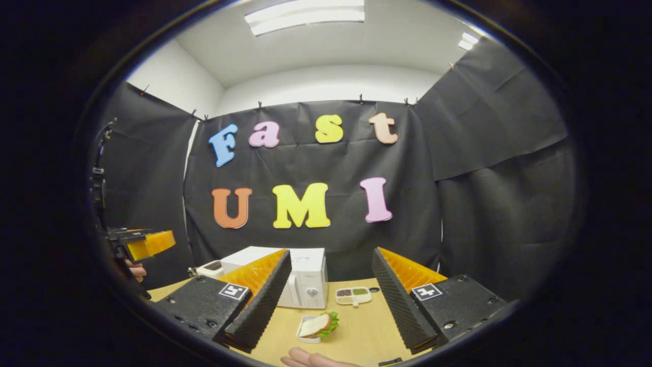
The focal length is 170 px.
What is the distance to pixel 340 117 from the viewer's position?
1.100m

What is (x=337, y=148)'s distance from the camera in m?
1.052

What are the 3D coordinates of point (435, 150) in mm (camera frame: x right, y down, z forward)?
(703, -268, 867)

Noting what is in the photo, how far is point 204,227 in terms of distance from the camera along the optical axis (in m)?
0.843

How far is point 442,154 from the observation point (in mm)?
806

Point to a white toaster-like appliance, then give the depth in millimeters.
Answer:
[210,266], 547 millimeters

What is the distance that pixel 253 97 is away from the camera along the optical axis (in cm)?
150.2

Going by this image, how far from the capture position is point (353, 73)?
5.035 ft

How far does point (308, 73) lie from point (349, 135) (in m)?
1.356

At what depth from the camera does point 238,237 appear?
914mm

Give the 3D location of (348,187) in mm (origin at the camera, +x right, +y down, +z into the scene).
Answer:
(126, 7, 1006)

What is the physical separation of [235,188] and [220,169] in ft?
0.650

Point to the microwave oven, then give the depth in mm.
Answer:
[305,282], 496 mm

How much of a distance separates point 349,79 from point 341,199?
1.603m

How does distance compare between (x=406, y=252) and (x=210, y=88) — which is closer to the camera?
(x=406, y=252)

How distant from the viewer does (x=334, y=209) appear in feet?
3.222

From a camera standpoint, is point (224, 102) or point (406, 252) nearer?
point (406, 252)

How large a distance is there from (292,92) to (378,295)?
209.0cm

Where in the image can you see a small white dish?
(309, 340)

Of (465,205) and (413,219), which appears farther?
(413,219)
